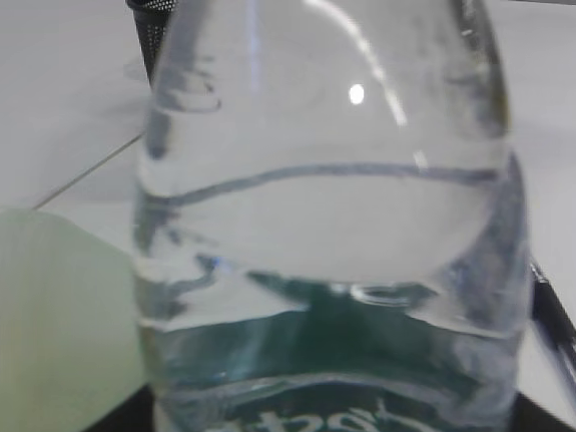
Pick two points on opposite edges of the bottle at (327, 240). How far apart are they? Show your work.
Actual span ≈ 19.7 cm
Edges: (135, 240), (526, 240)
Span in the image = 526 - 135 = 391 px
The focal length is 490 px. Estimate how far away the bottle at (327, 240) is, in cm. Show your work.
Distance from the camera = focal length · actual span / span in the image = 490 · 19.7 / 391 = 24.7 cm
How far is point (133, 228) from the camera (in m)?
0.261
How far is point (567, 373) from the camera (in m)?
0.186
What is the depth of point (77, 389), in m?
0.182
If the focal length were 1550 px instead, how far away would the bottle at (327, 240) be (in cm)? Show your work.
Distance from the camera = focal length · actual span / span in the image = 1550 · 19.7 / 391 = 78.1 cm
